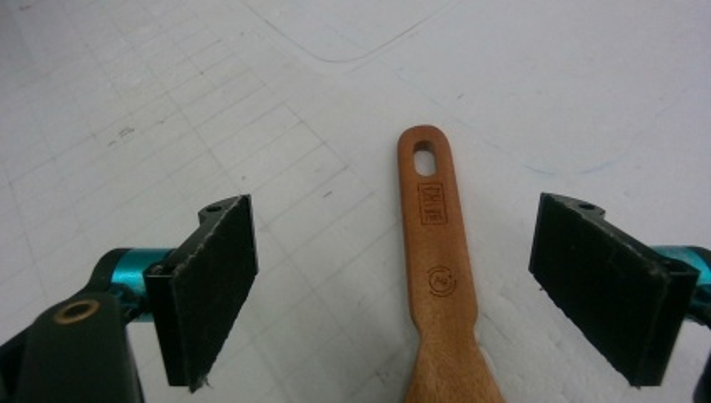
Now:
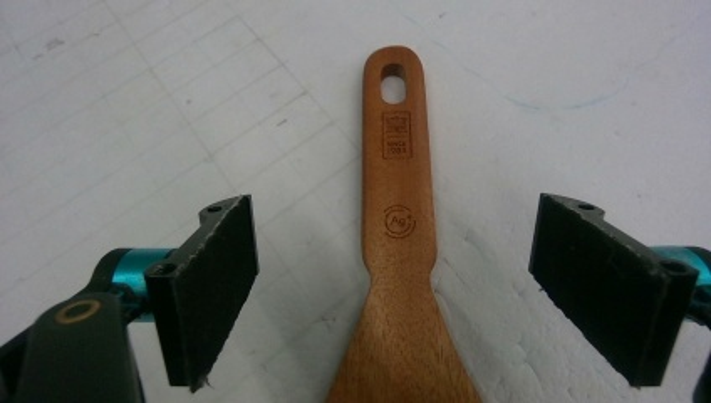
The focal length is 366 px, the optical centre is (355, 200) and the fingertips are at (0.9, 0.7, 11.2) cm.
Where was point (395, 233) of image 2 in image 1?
[438, 291]
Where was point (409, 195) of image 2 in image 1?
[449, 257]
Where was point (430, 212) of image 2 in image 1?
[468, 271]
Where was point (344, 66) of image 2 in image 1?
[379, 143]
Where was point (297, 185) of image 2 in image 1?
[345, 250]
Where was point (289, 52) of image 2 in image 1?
[329, 132]
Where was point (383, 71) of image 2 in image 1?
[414, 147]
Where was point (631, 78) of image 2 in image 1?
[632, 145]
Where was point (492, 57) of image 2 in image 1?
[508, 131]
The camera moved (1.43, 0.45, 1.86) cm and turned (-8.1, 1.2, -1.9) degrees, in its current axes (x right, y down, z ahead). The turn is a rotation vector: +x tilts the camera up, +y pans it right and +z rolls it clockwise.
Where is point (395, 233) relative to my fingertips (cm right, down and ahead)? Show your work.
Same point in image 1: (438, 291)
Lens distortion: small
Corrected for the turn = (438, 291) rotated by (8.1, -1.2, 1.9) degrees = (426, 240)
Disparity in x = 426 - 395 = 31 px
Pixels from centre = 426 - 355 = 71 px
Depth = (focal length · move right - pixels from centre · move ahead) / disparity = (366 · 1.43 - 71 · 1.86) / 31 = (523.38 - 132.06) / 31 = 391.32 / 31 = 12.6 cm
Right of the camera = (x - centre x) · depth / focal length = (395 - 355) · 12.6 / 366 = 1.4 cm
Down from the camera = (y - centre y) · depth / focal length = (233 - 200) · 12.6 / 366 = 1.1 cm
Offset = (right, down, depth) - fingertips = (1.4, 1.1, 12.6) - (0.9, 0.7, 11.2) = (0.5, 0.4, 1.4) cm
Would the fingertips close on that exact spot? maybe
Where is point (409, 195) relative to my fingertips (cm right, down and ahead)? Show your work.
Same point in image 1: (449, 257)
Lens distortion: small
Corrected for the turn = (449, 257) rotated by (8.1, -1.2, 1.9) degrees = (439, 208)
Disparity in x = 439 - 409 = 30 px
Pixels from centre = 439 - 355 = 84 px
Depth = (focal length · move right - pixels from centre · move ahead) / disparity = (366 · 1.43 - 84 · 1.86) / 30 = (523.38 - 156.24) / 30 = 367.14 / 30 = 12.2 cm
Right of the camera = (x - centre x) · depth / focal length = (409 - 355) · 12.2 / 366 = 1.8 cm
Down from the camera = (y - centre y) · depth / focal length = (195 - 200) · 12.2 / 366 = -0.2 cm
Offset = (right, down, depth) - fingertips = (1.8, -0.2, 12.2) - (0.9, 0.7, 11.2) = (0.9, -0.9, 1.0) cm
Would the fingertips close on that exact spot? maybe
